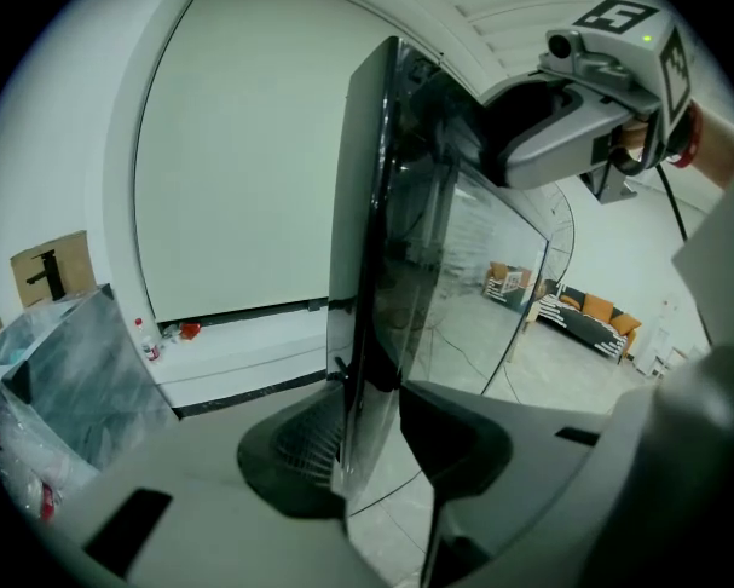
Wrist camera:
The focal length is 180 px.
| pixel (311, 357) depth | 40.2 inches |
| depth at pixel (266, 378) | 35.3 inches |
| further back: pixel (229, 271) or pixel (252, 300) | pixel (252, 300) |
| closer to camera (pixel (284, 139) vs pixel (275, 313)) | pixel (284, 139) |
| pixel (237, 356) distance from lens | 30.3 inches |
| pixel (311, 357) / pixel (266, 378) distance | 11.0 inches |
